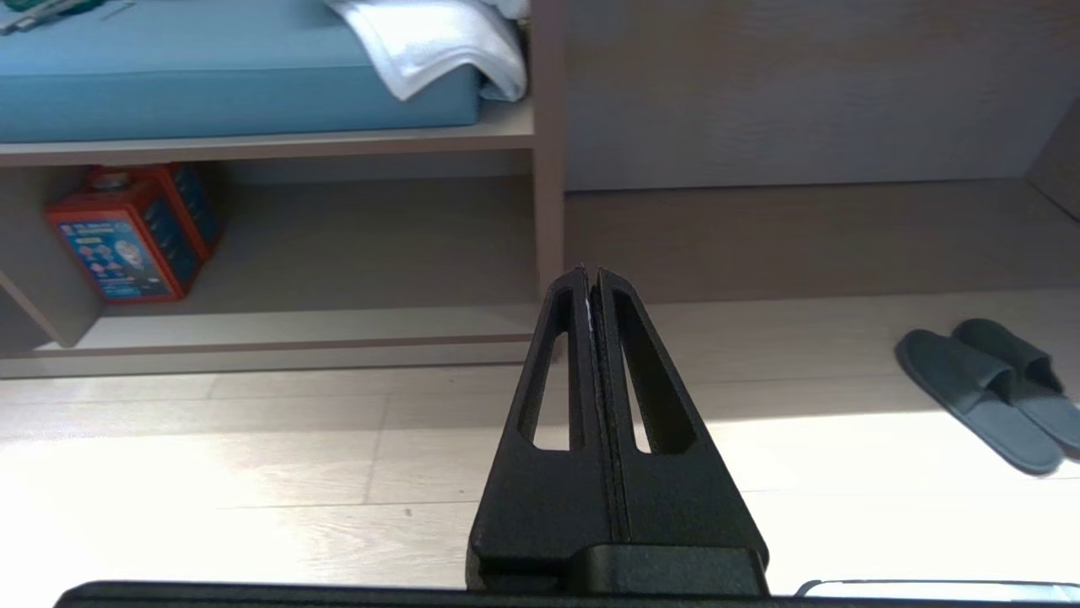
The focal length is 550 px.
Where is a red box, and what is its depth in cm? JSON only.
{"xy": [118, 226], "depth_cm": 86.6}
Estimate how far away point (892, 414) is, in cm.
87.0
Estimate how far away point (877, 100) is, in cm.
118.0
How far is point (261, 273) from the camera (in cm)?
102.5
